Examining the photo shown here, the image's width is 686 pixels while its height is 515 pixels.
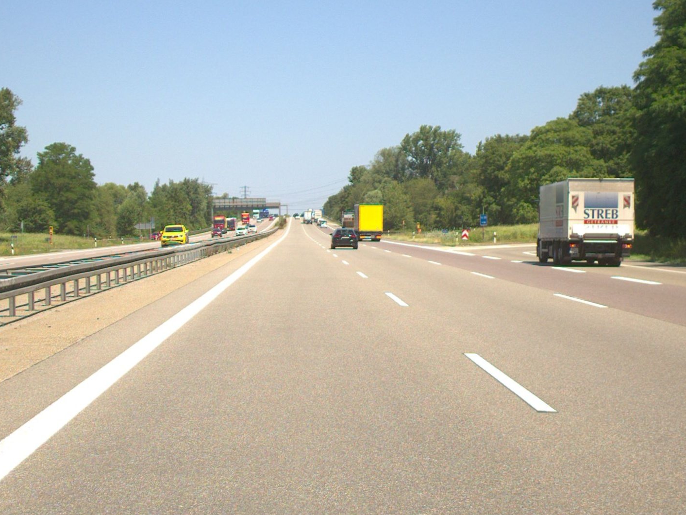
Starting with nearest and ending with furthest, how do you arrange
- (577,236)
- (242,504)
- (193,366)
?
(242,504) → (193,366) → (577,236)

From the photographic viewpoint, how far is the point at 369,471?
407 inches

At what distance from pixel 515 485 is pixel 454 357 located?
371 inches

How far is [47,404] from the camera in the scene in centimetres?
1390

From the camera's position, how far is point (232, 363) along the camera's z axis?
18.2 meters

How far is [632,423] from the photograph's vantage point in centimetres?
1310

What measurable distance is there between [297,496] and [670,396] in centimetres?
656

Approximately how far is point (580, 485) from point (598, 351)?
1068cm

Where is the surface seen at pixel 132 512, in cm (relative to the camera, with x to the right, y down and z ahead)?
(-112, 134, 881)

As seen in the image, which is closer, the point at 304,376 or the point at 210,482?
the point at 210,482

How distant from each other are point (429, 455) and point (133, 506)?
2.73 metres

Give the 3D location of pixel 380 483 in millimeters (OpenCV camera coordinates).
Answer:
(224, 1325, 9847)

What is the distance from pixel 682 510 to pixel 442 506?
1.29m

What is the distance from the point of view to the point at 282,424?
12.9 meters

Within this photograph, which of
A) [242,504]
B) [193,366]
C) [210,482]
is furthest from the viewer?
[193,366]

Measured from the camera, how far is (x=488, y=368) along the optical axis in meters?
17.8

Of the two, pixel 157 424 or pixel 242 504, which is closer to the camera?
pixel 242 504

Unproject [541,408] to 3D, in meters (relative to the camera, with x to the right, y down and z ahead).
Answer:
(1.67, 1.26, 14.06)

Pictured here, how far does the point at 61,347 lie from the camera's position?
2043cm

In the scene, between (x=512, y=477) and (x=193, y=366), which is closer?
(x=512, y=477)

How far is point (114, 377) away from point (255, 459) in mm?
5840

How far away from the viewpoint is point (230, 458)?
35.7 ft

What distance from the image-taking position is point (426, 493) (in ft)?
31.2
